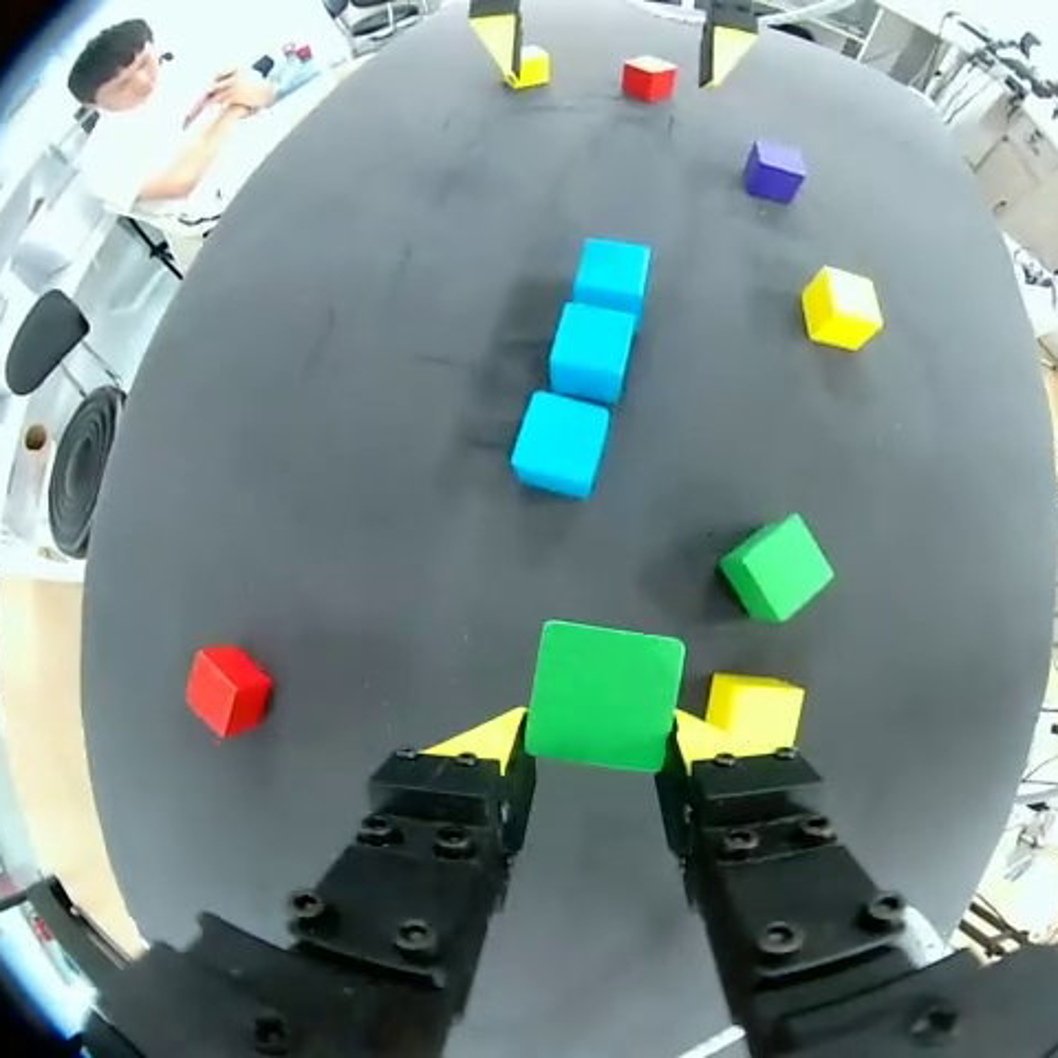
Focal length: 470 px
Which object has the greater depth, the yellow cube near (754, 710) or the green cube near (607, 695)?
yellow cube
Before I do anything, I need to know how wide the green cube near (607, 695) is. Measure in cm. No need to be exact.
3
